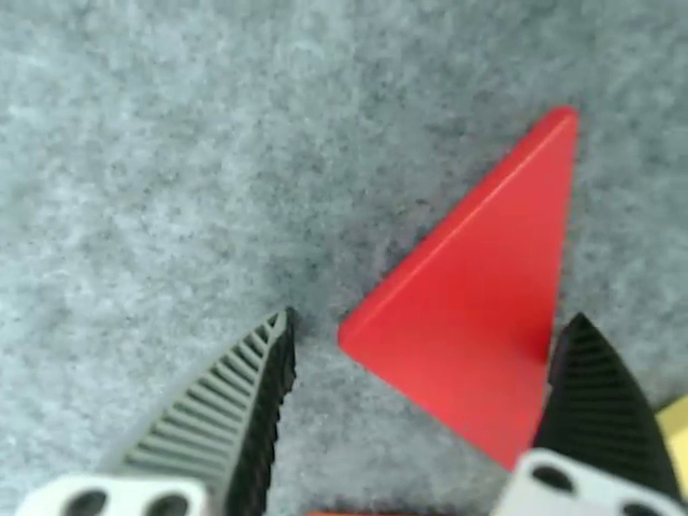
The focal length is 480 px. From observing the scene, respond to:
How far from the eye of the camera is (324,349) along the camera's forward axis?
112mm

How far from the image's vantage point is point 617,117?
90 millimetres

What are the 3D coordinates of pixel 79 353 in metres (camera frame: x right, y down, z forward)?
(-0.060, 0.020, 0.110)

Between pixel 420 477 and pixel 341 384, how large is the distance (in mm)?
39

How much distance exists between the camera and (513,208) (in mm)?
91

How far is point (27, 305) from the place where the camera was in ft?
0.343

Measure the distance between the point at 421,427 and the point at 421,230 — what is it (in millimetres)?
54

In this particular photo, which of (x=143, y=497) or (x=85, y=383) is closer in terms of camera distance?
(x=143, y=497)

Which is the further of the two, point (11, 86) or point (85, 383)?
point (85, 383)

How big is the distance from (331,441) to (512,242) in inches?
2.68

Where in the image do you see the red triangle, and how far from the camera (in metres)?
[473,312], 0.102 metres

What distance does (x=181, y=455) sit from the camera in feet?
0.260

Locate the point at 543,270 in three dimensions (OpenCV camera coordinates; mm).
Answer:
(41, 1, 98)

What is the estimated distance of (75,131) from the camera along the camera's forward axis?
8.9 centimetres

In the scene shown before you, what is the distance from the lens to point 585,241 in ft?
0.332

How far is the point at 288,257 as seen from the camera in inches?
3.98

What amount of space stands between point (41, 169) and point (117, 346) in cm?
4.1
